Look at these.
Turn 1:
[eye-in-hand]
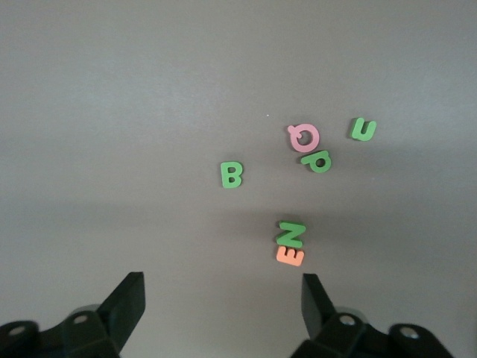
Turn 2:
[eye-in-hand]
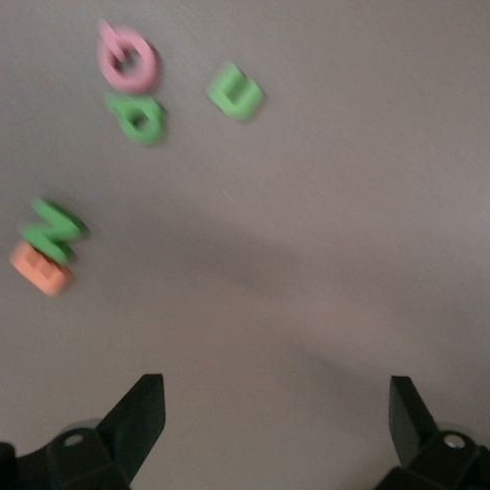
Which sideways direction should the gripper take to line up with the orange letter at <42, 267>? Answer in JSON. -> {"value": "left"}
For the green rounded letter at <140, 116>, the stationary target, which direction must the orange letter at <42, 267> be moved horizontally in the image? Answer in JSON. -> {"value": "right"}
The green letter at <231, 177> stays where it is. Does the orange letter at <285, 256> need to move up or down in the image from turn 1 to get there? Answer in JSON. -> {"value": "up"}
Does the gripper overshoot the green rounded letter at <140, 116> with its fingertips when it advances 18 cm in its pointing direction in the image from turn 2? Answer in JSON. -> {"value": true}
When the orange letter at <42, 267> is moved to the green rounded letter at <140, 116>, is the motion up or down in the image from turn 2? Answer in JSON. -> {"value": "up"}
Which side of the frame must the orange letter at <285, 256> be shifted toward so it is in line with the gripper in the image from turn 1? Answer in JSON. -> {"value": "left"}
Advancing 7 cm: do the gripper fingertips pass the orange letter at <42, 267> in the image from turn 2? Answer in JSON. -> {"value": false}
